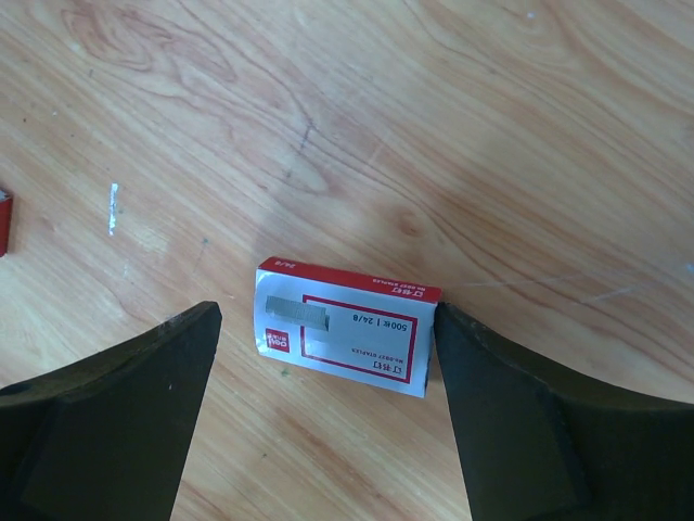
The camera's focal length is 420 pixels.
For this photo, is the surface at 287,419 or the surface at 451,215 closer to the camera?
The surface at 451,215
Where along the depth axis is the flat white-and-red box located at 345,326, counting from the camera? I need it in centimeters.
15.3 cm
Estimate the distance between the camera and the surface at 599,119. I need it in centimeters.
11.7 cm
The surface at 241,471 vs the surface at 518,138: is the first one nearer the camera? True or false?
False
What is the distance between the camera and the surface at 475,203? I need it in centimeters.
13.6 cm
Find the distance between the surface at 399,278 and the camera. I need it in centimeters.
15.3 cm
